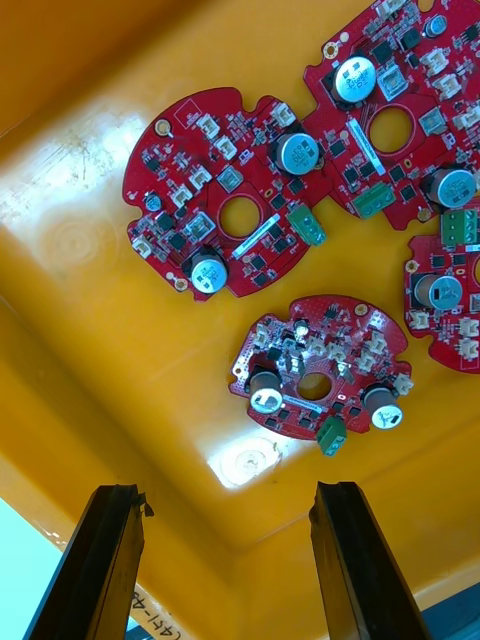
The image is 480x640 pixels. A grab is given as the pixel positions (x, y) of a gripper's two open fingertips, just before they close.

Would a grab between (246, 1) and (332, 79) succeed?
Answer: No

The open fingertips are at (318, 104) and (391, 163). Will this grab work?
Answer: No

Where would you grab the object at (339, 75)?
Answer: [[340, 28], [349, 130]]

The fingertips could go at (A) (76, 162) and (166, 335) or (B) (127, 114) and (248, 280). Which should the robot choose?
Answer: B

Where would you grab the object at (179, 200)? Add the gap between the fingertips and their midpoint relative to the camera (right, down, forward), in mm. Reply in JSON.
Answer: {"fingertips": [[218, 69], [312, 255]], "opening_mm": 90, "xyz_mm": [17, -63, 175]}

